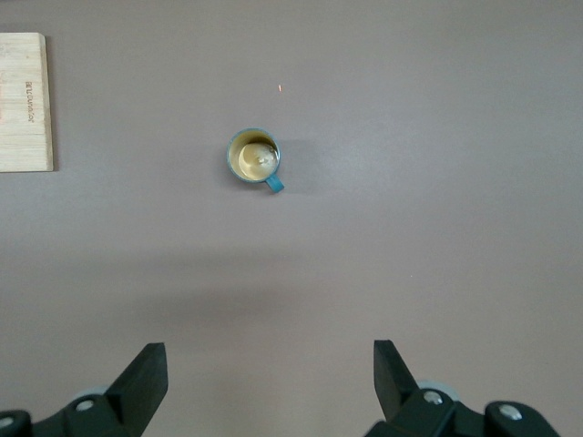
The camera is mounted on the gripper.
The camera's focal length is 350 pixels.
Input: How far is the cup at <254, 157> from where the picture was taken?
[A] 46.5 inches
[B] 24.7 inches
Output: B
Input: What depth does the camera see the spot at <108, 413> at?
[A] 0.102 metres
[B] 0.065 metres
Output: A
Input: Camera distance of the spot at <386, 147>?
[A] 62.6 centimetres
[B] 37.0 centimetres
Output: A
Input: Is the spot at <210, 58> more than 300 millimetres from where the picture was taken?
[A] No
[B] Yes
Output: B
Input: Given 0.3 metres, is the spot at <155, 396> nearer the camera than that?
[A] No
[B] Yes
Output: B
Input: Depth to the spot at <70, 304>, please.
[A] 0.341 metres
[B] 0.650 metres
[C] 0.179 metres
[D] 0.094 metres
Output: B
